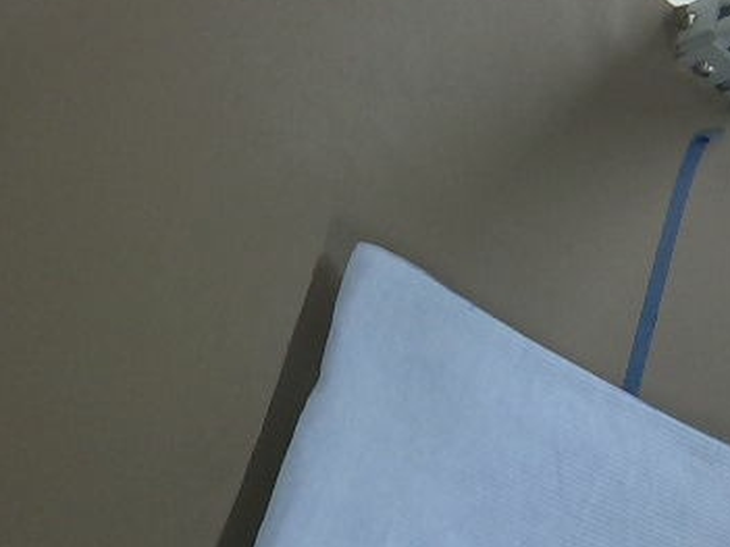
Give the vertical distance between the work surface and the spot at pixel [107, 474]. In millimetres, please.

0 millimetres

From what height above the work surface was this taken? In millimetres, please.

310 millimetres

